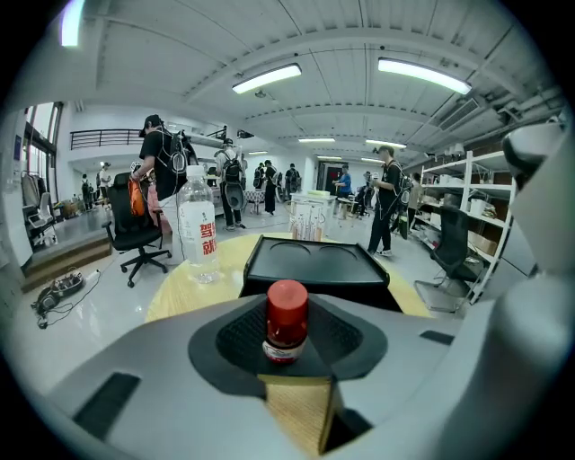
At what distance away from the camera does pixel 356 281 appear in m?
0.198

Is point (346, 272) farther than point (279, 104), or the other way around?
point (279, 104)

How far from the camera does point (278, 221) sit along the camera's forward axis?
3323mm

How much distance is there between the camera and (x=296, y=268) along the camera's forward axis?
227 mm

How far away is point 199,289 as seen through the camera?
233mm

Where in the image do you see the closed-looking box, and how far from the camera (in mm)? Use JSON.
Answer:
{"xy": [317, 266], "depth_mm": 236}

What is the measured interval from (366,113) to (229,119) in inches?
138.56

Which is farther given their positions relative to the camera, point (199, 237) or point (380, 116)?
point (380, 116)

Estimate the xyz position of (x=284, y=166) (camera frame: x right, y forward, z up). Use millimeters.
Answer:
(-98, 4826, 2365)

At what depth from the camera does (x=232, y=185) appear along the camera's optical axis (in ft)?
7.223

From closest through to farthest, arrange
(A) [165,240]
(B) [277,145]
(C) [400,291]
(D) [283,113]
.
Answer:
(C) [400,291]
(A) [165,240]
(D) [283,113]
(B) [277,145]

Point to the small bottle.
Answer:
(286,309)

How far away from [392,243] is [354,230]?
3.000ft

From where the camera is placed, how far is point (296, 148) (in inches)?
178.02

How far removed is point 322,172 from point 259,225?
10.885 feet

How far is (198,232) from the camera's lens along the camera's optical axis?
0.702 ft

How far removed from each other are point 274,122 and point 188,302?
15.814ft

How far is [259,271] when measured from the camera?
207mm

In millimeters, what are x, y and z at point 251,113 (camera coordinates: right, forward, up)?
(-1020, 3103, 3305)
